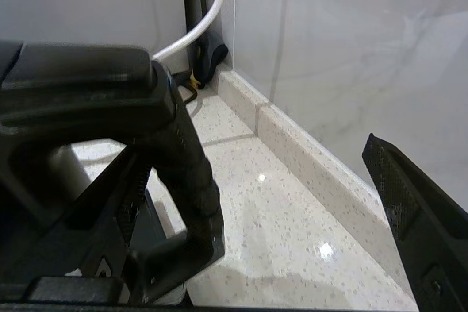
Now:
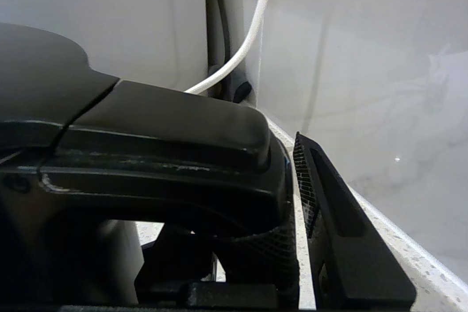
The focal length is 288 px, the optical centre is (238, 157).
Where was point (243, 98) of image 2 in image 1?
[221, 60]
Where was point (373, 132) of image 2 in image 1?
[326, 85]
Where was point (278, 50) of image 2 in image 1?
[249, 13]
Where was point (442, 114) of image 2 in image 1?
[375, 64]
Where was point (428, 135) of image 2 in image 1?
[366, 83]
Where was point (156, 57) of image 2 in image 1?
[137, 22]
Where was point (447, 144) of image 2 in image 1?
[379, 90]
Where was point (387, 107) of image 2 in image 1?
[336, 61]
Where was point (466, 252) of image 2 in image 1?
hidden
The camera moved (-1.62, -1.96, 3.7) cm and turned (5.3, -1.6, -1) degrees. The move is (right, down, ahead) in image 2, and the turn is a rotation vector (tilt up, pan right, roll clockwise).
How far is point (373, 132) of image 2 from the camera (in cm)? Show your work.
In image 1: (326, 85)
Lens distortion: small
Without the rotation = (326, 85) rotated by (-5.3, 1.6, 1) degrees = (334, 114)
Shift in x = 334 − 373 = -39 px
Pixels from centre = 334 − 238 = 96 px
Depth = (focal length × move right − pixels from centre × move ahead) / shift = (288 × (-1.62) − 96 × 3.7) / (-39) = (-466.56 − 355.2) / (-39) = -821.76 / (-39) = 21.1 cm
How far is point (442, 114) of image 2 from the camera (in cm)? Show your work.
In image 1: (375, 64)
Lens distortion: small
Without the rotation = (375, 64) rotated by (-5.3, 1.6, 1) degrees = (383, 94)
Shift in x = 383 − 442 = -59 px
Pixels from centre = 383 − 238 = 145 px
Depth = (focal length × move right − pixels from centre × move ahead) / shift = (288 × (-1.62) − 145 × 3.7) / (-59) = (-466.56 − 536.5) / (-59) = -1003.06 / (-59) = 17.0 cm
